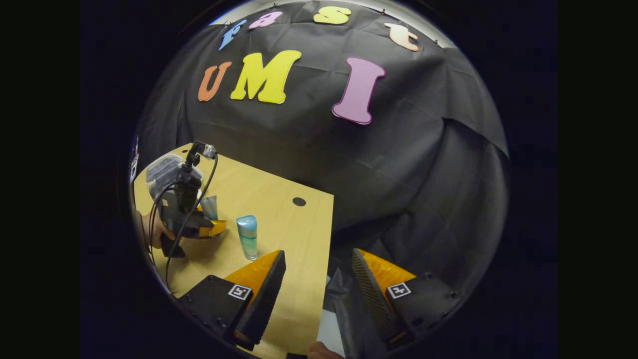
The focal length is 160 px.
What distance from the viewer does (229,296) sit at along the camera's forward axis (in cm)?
6.0

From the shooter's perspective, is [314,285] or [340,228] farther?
[340,228]

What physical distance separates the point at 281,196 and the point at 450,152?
2.739 ft

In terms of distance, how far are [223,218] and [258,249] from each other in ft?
0.56

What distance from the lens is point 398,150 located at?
0.66 m

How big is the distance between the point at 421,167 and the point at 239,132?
93.1 cm

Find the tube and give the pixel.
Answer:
(210, 207)

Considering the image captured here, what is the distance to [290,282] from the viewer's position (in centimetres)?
35.8

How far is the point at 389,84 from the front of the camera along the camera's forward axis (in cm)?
49.4

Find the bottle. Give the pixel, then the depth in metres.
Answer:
(247,237), 0.308 metres

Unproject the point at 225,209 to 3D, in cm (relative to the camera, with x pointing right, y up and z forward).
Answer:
(-32.1, -5.8, 49.6)

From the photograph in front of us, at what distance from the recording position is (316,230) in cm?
56.6

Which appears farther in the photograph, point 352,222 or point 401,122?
point 352,222

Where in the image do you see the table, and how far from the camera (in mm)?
(279, 219), 552 mm

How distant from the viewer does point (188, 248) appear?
1.026 feet

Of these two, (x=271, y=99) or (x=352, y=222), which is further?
(x=352, y=222)

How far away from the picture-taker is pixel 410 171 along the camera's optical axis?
700mm

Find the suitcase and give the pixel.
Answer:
[167, 169]

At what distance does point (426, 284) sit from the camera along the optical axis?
0.214 feet

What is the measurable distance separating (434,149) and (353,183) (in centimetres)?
47.1

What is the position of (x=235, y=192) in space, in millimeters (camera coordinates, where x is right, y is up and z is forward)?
(-329, 8, 589)
